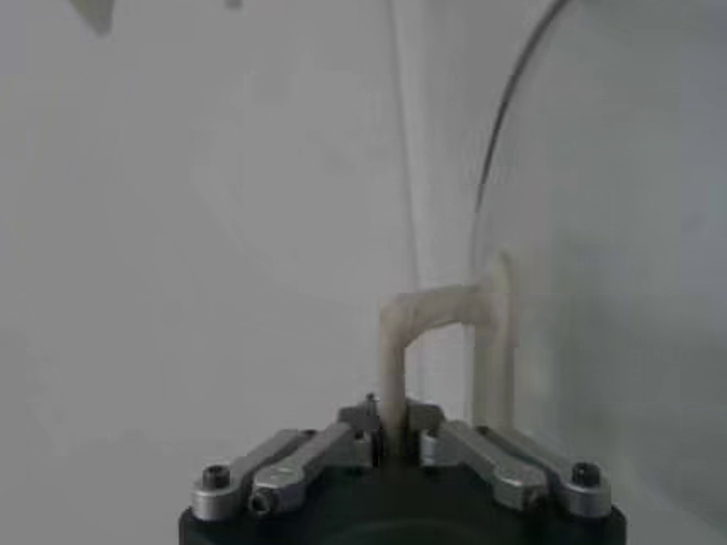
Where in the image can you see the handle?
[441, 312]

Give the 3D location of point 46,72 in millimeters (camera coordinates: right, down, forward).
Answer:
(-282, -178, 494)

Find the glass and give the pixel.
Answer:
(693, 307)

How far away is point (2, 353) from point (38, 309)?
49mm

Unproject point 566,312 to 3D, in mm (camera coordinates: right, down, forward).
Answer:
(87, 17, 243)

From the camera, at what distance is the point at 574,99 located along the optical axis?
0.221m

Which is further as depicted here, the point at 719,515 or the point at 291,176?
the point at 291,176

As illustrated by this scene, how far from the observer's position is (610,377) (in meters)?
0.211

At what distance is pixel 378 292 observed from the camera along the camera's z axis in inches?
21.09

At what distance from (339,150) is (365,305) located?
0.487 ft

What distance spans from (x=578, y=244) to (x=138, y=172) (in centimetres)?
41.0

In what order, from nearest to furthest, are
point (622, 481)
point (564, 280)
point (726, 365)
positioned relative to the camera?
point (726, 365) → point (622, 481) → point (564, 280)

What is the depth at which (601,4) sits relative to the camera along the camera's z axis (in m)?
0.195

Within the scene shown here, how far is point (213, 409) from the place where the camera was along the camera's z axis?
20.43 inches

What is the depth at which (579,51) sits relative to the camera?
213 mm

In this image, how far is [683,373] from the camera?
17.0cm

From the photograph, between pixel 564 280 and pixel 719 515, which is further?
pixel 564 280

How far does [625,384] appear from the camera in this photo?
0.665ft

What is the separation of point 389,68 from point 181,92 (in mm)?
194
